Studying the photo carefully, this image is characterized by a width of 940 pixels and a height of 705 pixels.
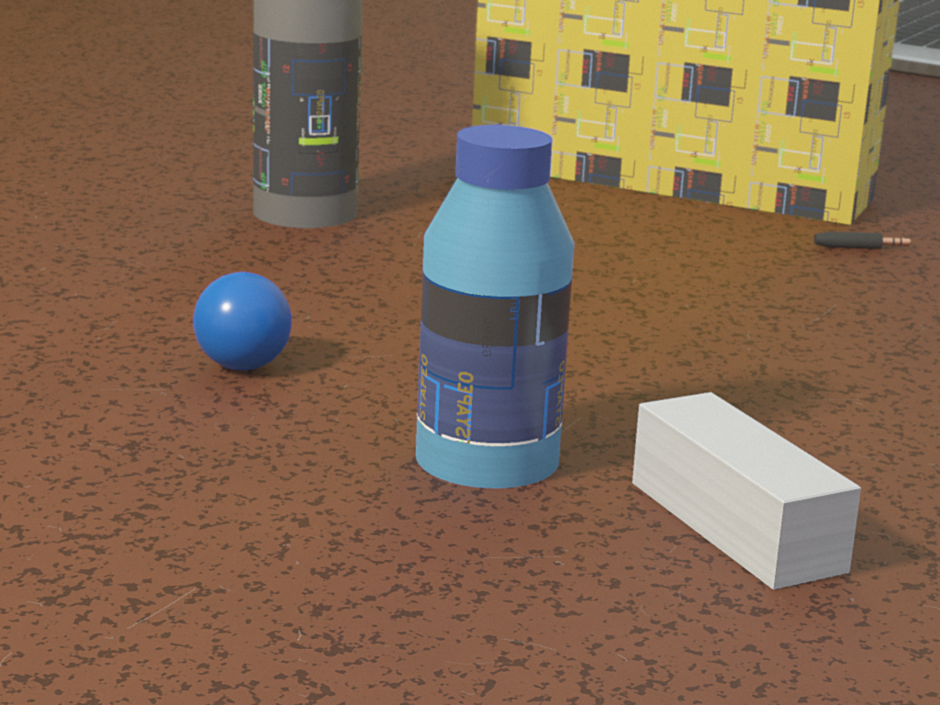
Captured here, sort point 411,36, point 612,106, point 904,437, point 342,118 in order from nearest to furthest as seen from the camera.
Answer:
point 904,437, point 342,118, point 612,106, point 411,36

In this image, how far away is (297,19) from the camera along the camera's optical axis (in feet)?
2.627

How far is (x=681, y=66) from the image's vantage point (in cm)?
89.1

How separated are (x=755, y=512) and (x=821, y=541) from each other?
0.069 ft

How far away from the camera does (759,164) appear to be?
35.03 inches

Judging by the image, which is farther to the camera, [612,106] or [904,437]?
[612,106]

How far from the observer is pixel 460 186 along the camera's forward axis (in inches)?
22.10

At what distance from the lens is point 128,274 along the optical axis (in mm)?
762

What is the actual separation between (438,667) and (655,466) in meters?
0.129

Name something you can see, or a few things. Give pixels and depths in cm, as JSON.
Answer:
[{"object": "ball", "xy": [242, 321], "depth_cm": 64.3}, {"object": "block", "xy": [746, 489], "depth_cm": 52.8}]

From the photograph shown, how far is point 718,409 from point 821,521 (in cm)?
6.5

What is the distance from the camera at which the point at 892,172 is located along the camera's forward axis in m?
0.984

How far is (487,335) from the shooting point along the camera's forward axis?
1.837 feet

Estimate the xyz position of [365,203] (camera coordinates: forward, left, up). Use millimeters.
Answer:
(878, 51, 73)

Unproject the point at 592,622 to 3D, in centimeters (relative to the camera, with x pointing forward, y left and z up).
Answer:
(49.9, -3.4, -7.6)

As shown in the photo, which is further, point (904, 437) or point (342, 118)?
point (342, 118)

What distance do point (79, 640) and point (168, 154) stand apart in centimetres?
50.6

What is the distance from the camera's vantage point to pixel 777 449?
1.793ft
